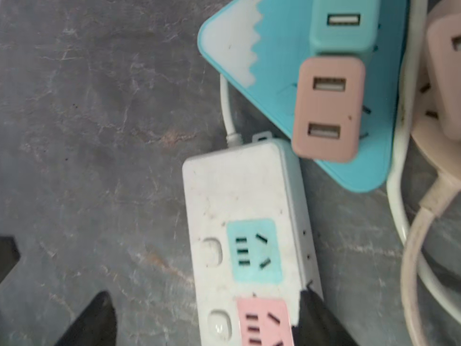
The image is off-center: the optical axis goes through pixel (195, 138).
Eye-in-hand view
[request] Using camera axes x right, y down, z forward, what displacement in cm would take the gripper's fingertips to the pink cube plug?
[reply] (5.3, -6.0, 3.7)
